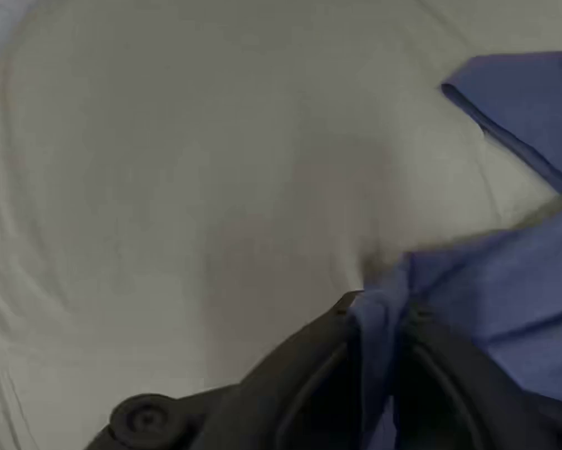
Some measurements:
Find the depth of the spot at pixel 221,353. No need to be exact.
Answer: Maybe 5 inches.
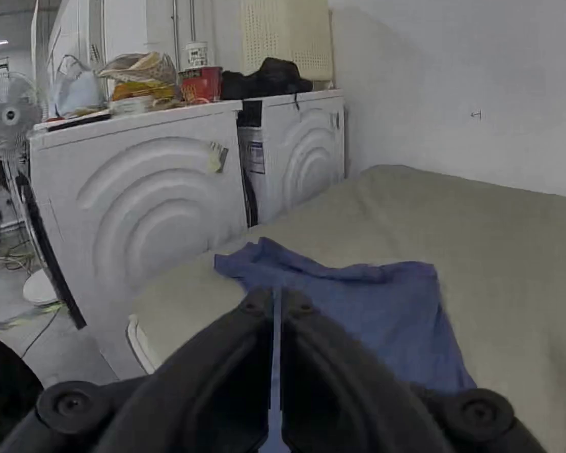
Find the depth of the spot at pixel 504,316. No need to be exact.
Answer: Maybe 16 inches.
